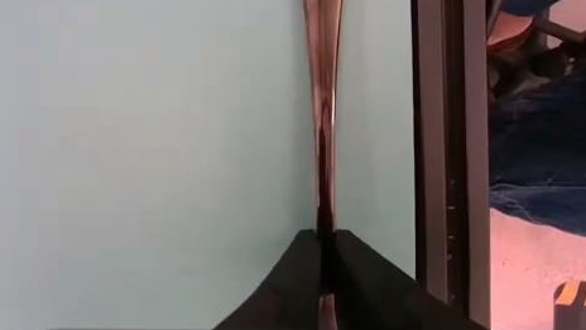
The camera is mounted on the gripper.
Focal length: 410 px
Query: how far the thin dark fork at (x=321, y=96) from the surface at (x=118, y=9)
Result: approx. 2.2in
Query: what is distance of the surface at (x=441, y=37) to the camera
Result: approx. 4.2in
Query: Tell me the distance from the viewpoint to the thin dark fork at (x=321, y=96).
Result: approx. 4.2in
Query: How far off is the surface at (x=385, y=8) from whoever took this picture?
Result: approx. 4.2in
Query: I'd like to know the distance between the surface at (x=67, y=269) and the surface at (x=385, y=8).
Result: approx. 4.3in
